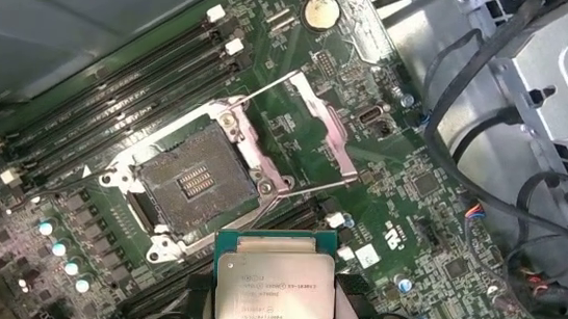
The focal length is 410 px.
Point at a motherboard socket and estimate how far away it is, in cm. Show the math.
Position in the image: (190, 181)
Endpoints: (156, 205), (237, 158)
Size in the image = √((237 − 156)² + (205 − 158)²) = 94 px
Actual size ≈ 5.8 cm
Depth = focal length × actual size / size in the image = 410 × 5.8 / 94 = 25.3 cm
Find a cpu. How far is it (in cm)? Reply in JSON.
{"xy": [276, 294], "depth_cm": 14.4}
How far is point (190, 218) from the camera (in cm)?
25.3
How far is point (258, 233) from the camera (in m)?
0.150
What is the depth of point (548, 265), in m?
0.276
